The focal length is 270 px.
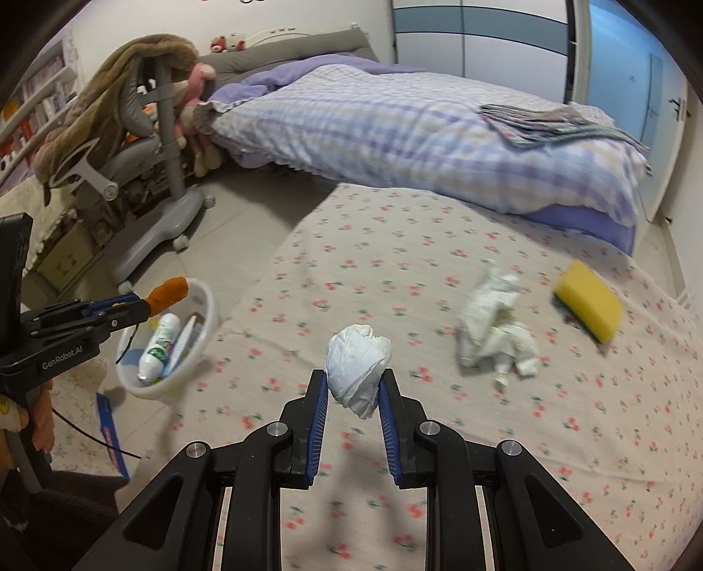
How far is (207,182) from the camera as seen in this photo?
131.9cm

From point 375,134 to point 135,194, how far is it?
5.024 feet

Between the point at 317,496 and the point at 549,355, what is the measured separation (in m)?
0.24

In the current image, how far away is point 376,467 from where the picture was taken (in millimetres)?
174

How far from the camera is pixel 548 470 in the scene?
0.480 ft

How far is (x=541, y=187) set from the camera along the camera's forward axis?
253 mm

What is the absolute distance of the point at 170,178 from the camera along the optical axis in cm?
88.8

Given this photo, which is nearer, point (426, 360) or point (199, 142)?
point (426, 360)

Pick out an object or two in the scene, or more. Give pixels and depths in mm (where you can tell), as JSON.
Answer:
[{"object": "crumpled paper", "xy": [494, 327], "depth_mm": 198}, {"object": "white tissue wad", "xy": [358, 367], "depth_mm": 113}, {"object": "yellow sponge", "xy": [589, 299]}, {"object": "cherry-print mat", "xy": [396, 272], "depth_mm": 285}]

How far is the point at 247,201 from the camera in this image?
1.07 meters

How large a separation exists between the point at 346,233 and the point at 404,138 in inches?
9.86

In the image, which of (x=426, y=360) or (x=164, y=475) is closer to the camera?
(x=164, y=475)

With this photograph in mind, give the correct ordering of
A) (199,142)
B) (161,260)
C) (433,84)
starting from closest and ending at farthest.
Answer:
(433,84), (161,260), (199,142)

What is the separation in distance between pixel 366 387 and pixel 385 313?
14.7 centimetres

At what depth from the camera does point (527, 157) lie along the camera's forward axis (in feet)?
0.81

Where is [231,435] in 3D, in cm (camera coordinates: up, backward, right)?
(-10.8, -19.6, -10.4)

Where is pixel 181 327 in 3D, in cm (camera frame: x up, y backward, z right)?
(-2.7, -36.2, -26.9)

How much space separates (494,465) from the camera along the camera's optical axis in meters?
0.06
